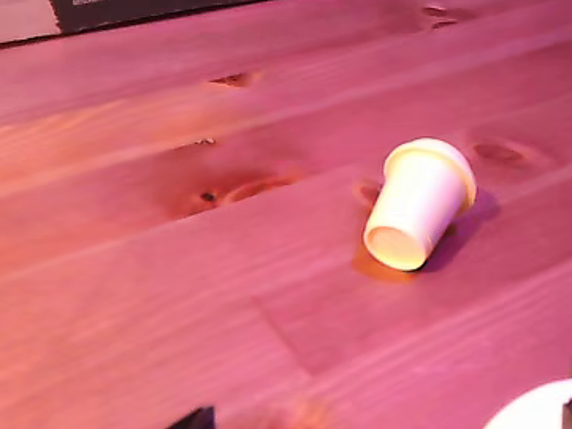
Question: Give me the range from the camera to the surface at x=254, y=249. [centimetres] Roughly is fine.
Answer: 27

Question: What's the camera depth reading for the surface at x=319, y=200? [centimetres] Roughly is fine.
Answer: 30

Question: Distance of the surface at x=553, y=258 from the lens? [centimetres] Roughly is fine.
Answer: 27

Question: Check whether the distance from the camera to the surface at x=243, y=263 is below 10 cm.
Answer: no

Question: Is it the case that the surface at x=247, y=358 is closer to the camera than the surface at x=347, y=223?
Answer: yes

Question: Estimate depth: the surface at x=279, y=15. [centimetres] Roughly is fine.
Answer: 43

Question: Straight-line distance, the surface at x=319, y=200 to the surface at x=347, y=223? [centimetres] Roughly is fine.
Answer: 2

